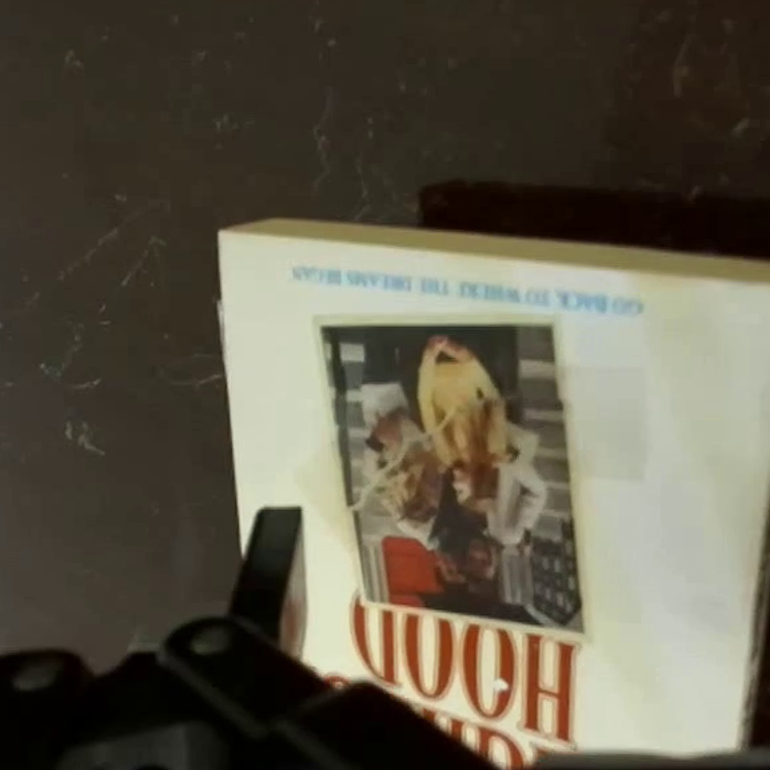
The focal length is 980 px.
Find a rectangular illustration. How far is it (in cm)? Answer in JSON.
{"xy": [451, 425], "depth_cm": 17.8}
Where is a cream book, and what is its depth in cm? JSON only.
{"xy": [510, 398], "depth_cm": 17.0}
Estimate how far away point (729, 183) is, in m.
0.18
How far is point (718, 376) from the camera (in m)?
0.15
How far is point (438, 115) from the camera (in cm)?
21.1
